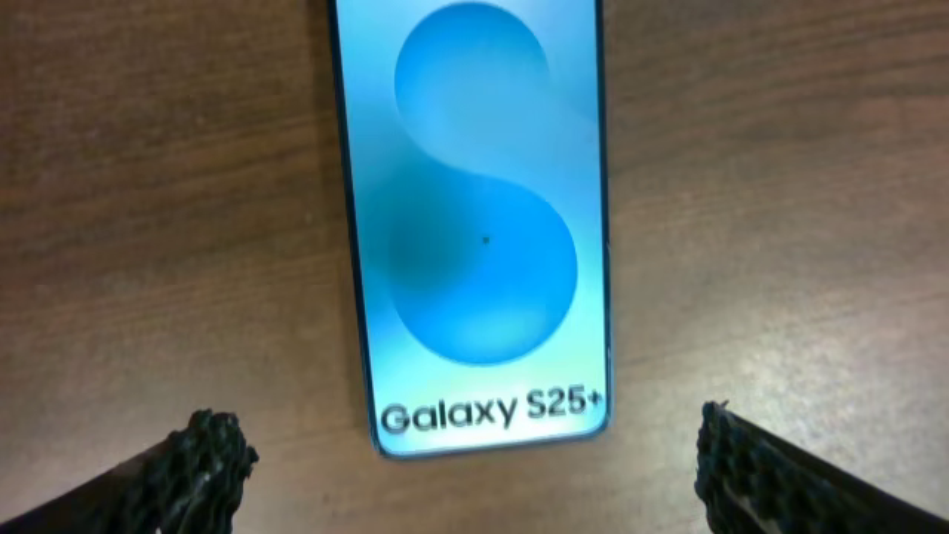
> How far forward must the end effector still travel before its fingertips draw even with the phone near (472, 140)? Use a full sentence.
Looking down the gripper's axis, the fingertips are behind the phone near (472, 140) by 6.9 cm.
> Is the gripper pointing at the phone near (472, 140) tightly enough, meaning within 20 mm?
no
